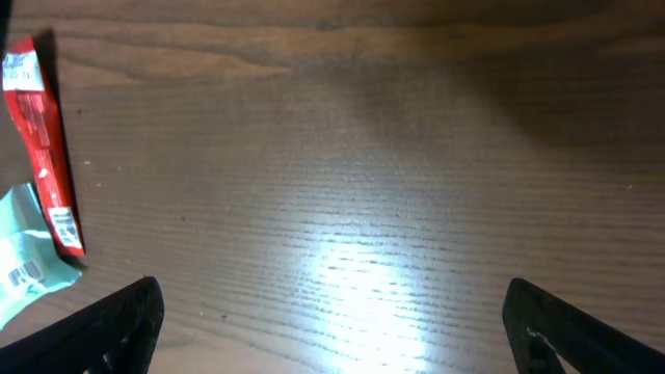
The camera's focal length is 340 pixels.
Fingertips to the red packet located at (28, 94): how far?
~10 in

